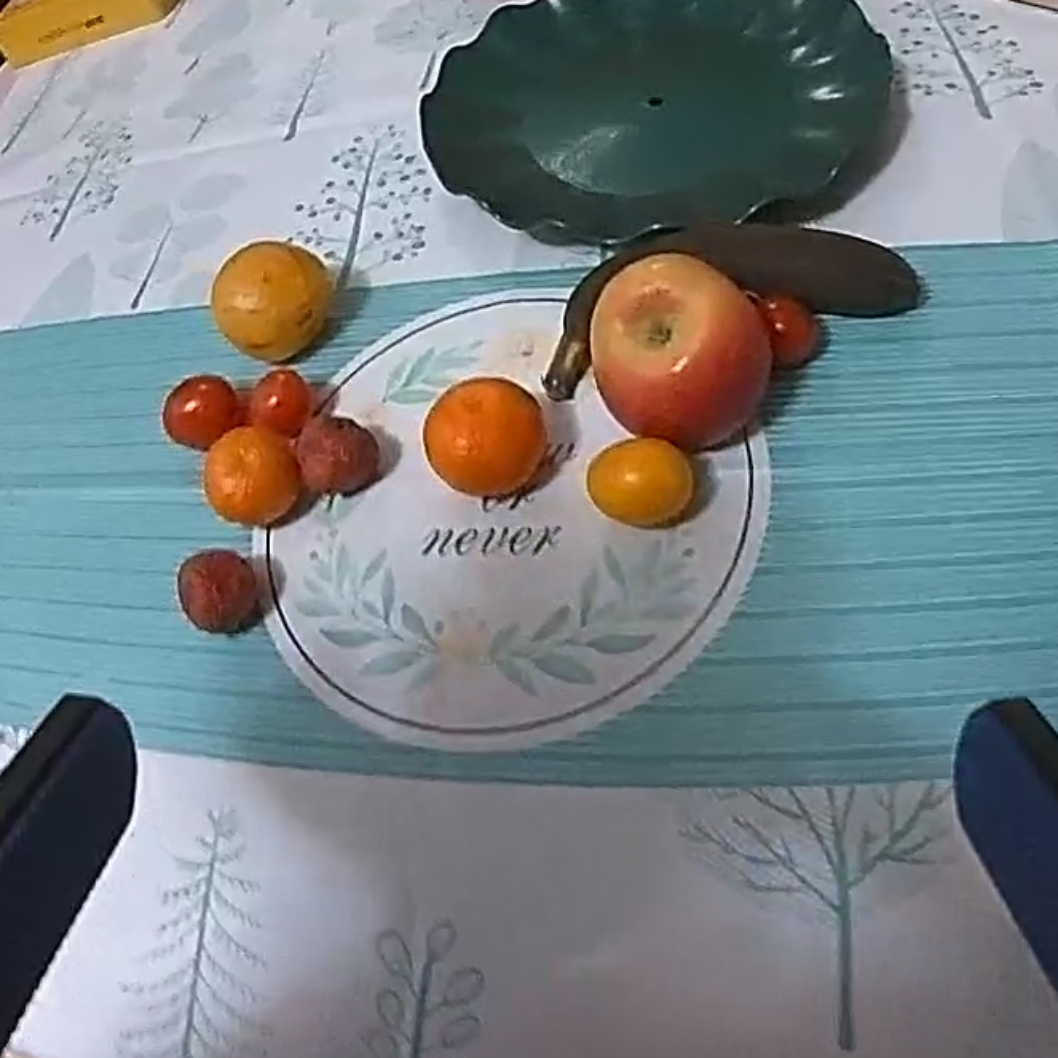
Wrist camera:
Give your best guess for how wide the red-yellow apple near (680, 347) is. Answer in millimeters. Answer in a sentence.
The red-yellow apple near (680, 347) is approximately 65 millimeters in width.
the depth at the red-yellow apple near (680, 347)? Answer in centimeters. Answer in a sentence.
The camera sees the red-yellow apple near (680, 347) at a depth of 33.1 centimeters.
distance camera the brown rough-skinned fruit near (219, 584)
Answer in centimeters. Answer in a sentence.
In camera coordinates, the brown rough-skinned fruit near (219, 584) has a depth of 34.6 centimeters.
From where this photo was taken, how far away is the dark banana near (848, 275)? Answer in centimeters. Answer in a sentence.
The distance between the lens and the dark banana near (848, 275) is 36.9 centimeters.
